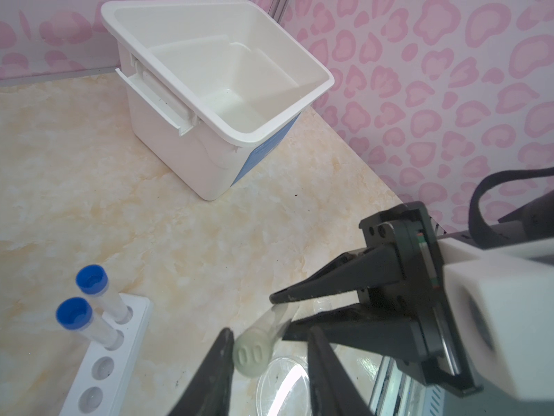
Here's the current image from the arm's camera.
| pixel (434, 178) observed depth | 693 mm. |
| measured depth of pixel (60, 92) | 373 mm. |
| farther target (pixel (15, 237), pixel (124, 132)) | Pixel (124, 132). |
